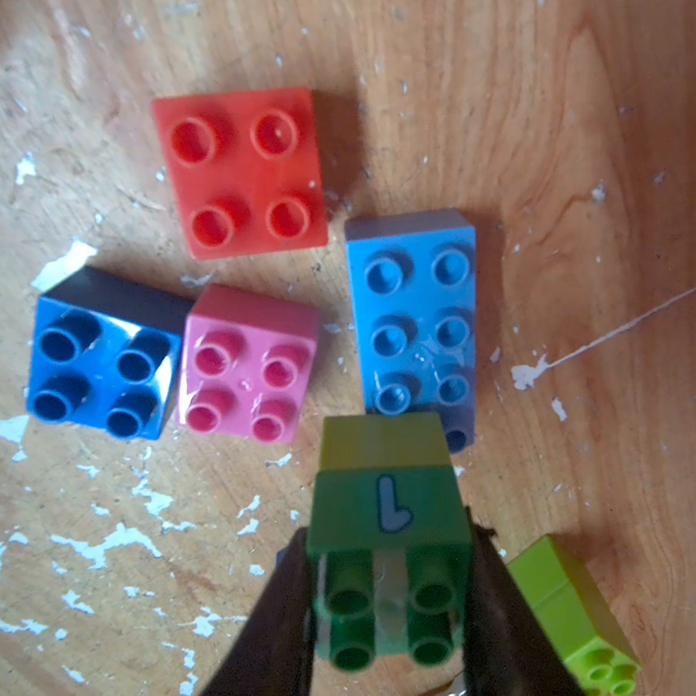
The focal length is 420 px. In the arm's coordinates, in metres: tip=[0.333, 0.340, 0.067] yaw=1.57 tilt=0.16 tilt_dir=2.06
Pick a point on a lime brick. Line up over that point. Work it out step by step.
Lime brick: pixel (366, 442)
Going straight down, the gripper lands at: (393, 553)
Gap right in the image ≈ -0.004 m
Gap up in the image ≈ 0.017 m
Image right, in the arm's axes = (cos(yaw), sin(yaw)) = (cos(1.57), sin(1.57)) = (0.001, 1.000)
Image up, in the arm's axes = (-sin(yaw), cos(yaw)) = (-1.000, 0.001)
Move = gap right × image right + gap up × image up = -0.004 × (0.001, 1.000) + 0.017 × (-1.000, 0.001) = (-0.017, -0.004) m
Target = tip + move = (0.333, 0.340) + (-0.017, -0.004) = (0.316, 0.336) m
Length of the move = √((-0.017)² + (-0.004)²) = 0.017 m
Lined up before moving (within 0.02 m)? 0.017 < 0.02, so yes
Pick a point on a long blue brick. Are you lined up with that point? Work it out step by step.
Long blue brick: pixel (412, 254)
Going straight down, the gripper lands at: (393, 553)
Gap right in the image ≈ 0.009 m
Gap up in the image ≈ 0.056 m
Image right, in the arm's axes = (cos(yaw), sin(yaw)) = (cos(1.57), sin(1.57)) = (0.001, 1.000)
Image up, in the arm's axes = (-sin(yaw), cos(yaw)) = (-1.000, 0.001)
Move = gap right × image right + gap up × image up = 0.009 × (0.001, 1.000) + 0.056 × (-1.000, 0.001) = (-0.056, 0.009) m
Target = tip + move = (0.333, 0.340) + (-0.056, 0.009) = (0.277, 0.349) m
Length of the move = √((-0.056)² + 0.009²) = 0.057 m
Lined up (within 0.02 m)? 0.057 ≥ 0.02, so no
